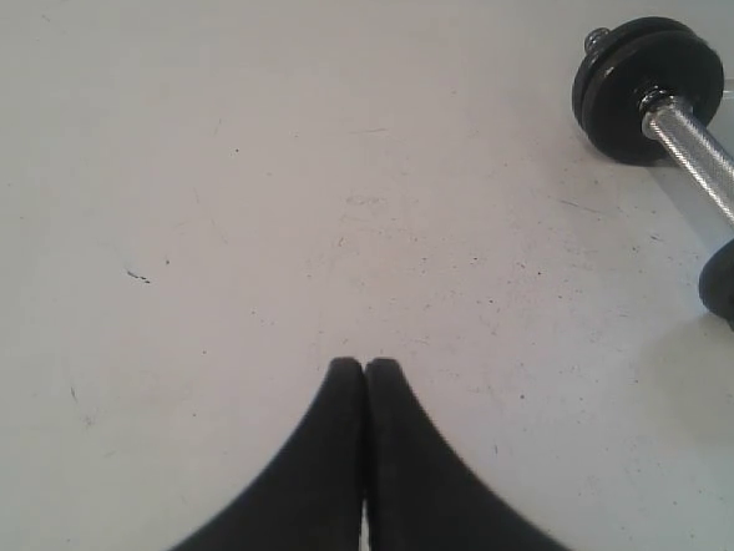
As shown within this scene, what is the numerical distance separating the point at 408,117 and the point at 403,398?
1.207ft

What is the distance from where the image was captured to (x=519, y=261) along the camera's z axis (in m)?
0.334

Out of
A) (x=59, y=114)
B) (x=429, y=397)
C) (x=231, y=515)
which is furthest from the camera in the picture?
(x=59, y=114)

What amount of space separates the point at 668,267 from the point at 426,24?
352 mm

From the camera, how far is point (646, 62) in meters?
0.388

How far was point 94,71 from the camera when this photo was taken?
435 mm

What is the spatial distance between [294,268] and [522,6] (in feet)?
1.570

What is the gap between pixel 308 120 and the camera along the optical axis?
0.423m

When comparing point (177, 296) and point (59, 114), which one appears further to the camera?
point (59, 114)

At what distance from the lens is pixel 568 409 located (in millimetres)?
270

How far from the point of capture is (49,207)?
32.5 centimetres

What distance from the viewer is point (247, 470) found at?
234 millimetres

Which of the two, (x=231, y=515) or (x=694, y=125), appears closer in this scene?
(x=231, y=515)

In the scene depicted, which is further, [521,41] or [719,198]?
[521,41]

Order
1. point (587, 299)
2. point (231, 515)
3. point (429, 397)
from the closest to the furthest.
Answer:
1. point (231, 515)
2. point (429, 397)
3. point (587, 299)

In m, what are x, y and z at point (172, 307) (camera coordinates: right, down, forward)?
(-0.090, 0.015, 0.286)

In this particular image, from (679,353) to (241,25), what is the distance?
43.1 cm

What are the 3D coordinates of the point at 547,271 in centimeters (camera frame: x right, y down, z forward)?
(9.7, -0.3, 33.1)

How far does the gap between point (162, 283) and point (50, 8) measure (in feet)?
1.157

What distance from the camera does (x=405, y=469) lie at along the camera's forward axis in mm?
80

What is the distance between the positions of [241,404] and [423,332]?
0.091 metres

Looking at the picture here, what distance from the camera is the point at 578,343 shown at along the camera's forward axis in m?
0.297

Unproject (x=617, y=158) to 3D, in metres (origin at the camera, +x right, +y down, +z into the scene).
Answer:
(0.171, -0.080, 0.421)
